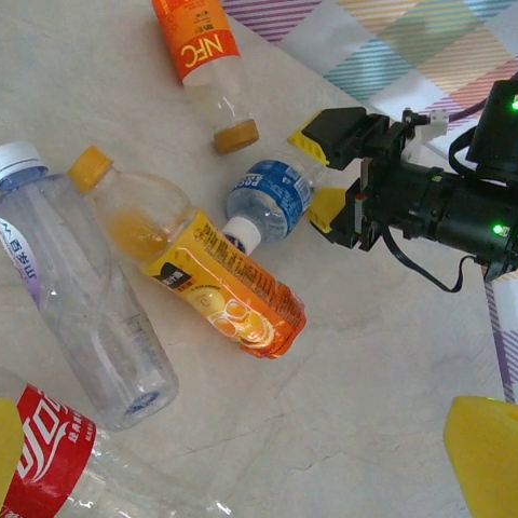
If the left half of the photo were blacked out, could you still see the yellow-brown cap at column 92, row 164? No.
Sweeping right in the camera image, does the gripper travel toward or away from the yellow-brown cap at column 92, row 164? Away from.
